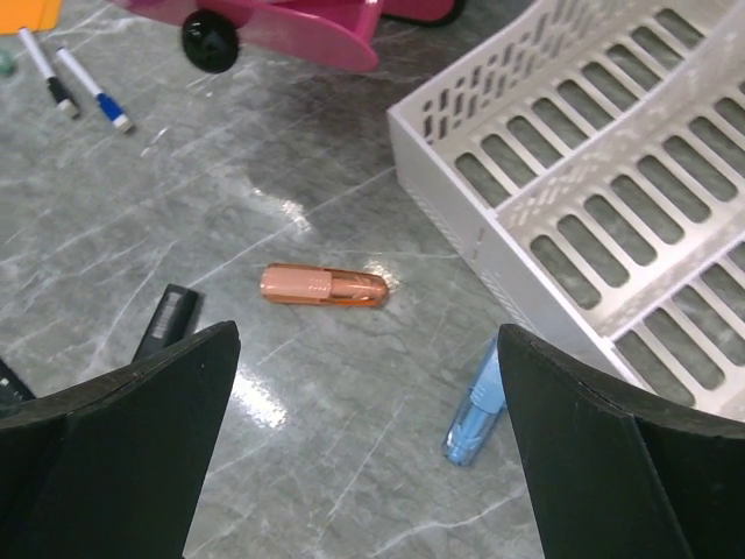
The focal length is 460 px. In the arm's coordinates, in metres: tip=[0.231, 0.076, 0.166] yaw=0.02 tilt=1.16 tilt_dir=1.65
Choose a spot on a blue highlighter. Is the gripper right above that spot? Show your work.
Blue highlighter: pixel (477, 408)
Where the gripper would land: (404, 371)
Error right in the picture ≈ 0.046 m
Error up in the picture ≈ -0.023 m
Picture right, in the arm's axes = (cos(yaw), sin(yaw)) = (cos(0.02), sin(0.02)) = (1.000, 0.020)
Picture up, in the arm's axes = (-sin(yaw), cos(yaw)) = (-0.020, 1.000)
Move = error right * picture right + error up * picture up = 0.046 * (1.000, 0.020) + (-0.023) * (-0.020, 1.000) = (0.046, -0.022) m
Goal = tip + move = (0.231, 0.076) + (0.046, -0.022) = (0.277, 0.054) m
Length of the move = sqrt(0.046^2 + (-0.022)^2) = 0.051 m
Lined up (within 0.02 m)? 0.051 >= 0.02, so no
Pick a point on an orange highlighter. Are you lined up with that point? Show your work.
Orange highlighter: pixel (323, 285)
Where the gripper would land: (404, 371)
Error right in the picture ≈ -0.053 m
Error up in the picture ≈ 0.055 m
Picture right, in the arm's axes = (cos(yaw), sin(yaw)) = (cos(0.02), sin(0.02)) = (1.000, 0.020)
Picture up, in the arm's axes = (-sin(yaw), cos(yaw)) = (-0.020, 1.000)
Move = error right * picture right + error up * picture up = -0.053 * (1.000, 0.020) + 0.055 * (-0.020, 1.000) = (-0.054, 0.054) m
Goal = tip + move = (0.231, 0.076) + (-0.054, 0.054) = (0.177, 0.130) m
Length of the move = sqrt((-0.054)^2 + 0.054^2) = 0.076 m
Lined up (within 0.02 m)? 0.076 >= 0.02, so no
